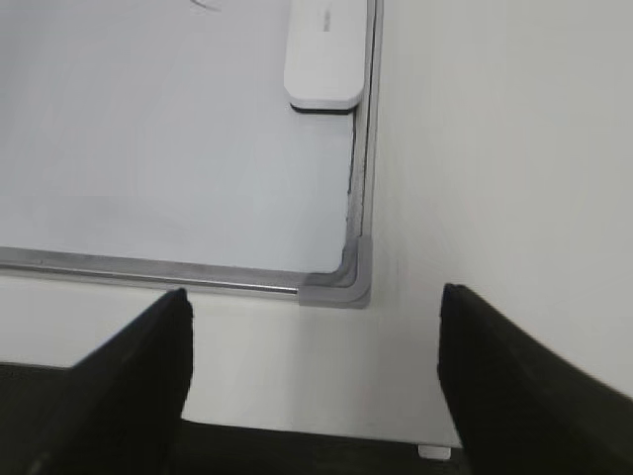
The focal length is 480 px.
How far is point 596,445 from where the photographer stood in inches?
2.40

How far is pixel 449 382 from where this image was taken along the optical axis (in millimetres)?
114

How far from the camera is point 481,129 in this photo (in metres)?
0.372

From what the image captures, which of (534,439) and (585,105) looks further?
(585,105)

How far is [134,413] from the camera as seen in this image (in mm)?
85

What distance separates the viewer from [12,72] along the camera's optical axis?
15.89 inches

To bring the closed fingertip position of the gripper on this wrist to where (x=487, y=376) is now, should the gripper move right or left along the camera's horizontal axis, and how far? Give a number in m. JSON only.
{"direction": "right", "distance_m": 0.033}

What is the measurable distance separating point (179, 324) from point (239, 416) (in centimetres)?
20.5

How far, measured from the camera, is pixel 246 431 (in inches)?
11.39

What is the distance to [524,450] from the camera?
0.079 m

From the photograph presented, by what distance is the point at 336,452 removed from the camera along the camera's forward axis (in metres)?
0.284

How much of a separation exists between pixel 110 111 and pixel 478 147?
0.286m

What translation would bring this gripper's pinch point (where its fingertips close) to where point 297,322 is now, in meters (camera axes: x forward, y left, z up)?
(0.191, 0.013, -0.041)

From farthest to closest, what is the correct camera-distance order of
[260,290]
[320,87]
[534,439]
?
[320,87]
[260,290]
[534,439]

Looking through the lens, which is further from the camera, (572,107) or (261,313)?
(572,107)

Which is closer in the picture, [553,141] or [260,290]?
[260,290]

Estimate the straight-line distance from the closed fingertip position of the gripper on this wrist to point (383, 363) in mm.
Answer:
194

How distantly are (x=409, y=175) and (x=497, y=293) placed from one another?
0.102 m

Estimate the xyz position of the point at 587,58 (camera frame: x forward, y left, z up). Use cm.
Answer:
(39.8, -21.9, 13.1)

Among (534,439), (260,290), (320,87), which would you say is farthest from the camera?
(320,87)

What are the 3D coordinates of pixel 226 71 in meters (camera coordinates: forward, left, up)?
(0.397, 0.075, 0.120)

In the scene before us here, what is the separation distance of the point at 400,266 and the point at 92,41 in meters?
0.320

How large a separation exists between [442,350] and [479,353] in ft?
0.073

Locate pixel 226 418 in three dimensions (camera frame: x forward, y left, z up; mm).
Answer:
(289, 55, -118)

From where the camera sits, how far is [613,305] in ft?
1.022

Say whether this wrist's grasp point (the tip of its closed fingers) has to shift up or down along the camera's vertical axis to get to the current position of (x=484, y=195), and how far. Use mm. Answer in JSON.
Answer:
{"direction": "up", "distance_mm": 43}

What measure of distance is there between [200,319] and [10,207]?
0.541 ft
